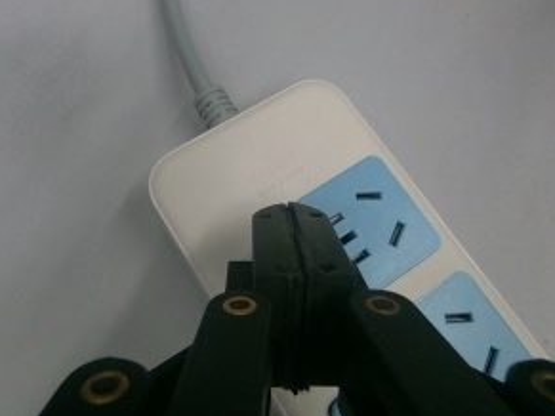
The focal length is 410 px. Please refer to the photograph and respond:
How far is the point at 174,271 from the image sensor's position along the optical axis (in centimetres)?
13.9

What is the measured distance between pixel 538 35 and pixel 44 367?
235 millimetres

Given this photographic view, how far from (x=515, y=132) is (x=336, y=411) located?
0.438 feet

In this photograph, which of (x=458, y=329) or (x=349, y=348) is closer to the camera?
(x=349, y=348)

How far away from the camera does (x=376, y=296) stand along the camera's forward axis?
7.5 centimetres

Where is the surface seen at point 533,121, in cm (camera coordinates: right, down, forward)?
(10.3, -3.5, 17.6)

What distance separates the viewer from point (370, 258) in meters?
0.12

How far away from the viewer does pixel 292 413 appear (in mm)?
102

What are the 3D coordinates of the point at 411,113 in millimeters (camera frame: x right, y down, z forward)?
(53, -38, 170)

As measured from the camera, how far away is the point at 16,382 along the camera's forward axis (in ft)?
0.40

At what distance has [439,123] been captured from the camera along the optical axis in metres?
0.17

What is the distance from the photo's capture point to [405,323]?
68 mm

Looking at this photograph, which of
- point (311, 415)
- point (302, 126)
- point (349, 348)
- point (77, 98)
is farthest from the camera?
point (77, 98)

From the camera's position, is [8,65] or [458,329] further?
[8,65]

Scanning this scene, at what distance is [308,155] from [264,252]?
0.171ft

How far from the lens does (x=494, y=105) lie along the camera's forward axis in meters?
0.17

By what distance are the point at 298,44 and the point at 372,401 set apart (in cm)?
14.6

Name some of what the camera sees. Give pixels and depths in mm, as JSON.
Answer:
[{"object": "power strip", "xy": [245, 163], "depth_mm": 124}]
